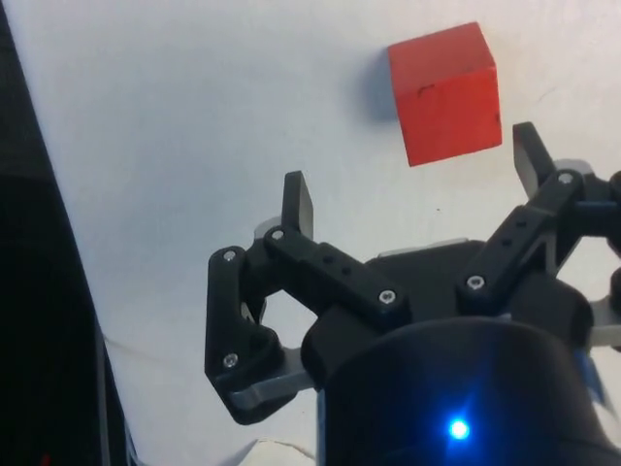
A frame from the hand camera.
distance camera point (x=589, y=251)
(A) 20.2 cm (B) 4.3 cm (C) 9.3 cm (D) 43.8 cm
(D)

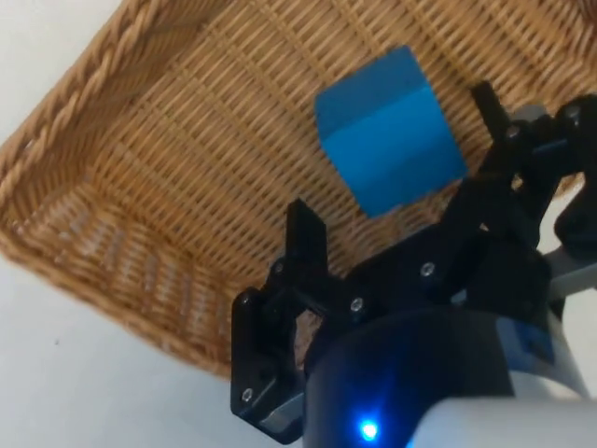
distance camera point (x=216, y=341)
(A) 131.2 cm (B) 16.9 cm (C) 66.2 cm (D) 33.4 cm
(D)

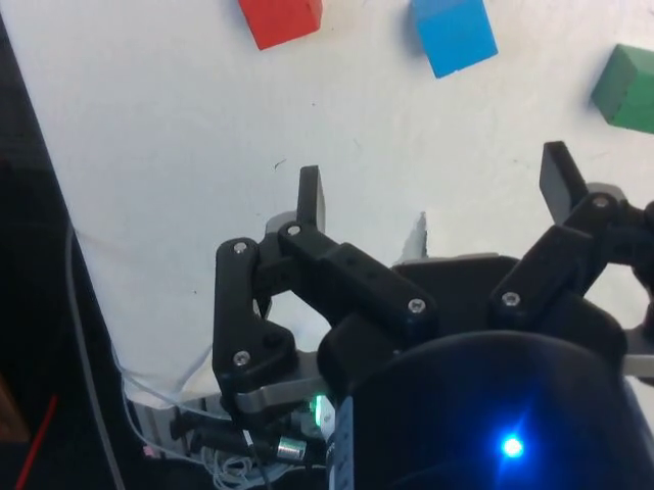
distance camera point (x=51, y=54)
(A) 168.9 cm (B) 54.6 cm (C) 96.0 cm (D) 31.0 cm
(B)

